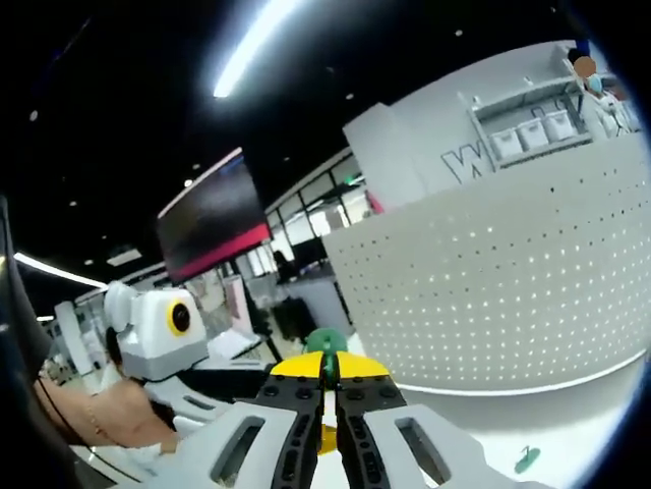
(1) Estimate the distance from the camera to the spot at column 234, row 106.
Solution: 1.88 m
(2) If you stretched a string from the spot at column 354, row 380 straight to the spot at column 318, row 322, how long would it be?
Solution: 2.63 m
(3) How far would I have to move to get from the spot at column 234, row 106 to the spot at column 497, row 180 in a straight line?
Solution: 2.65 m
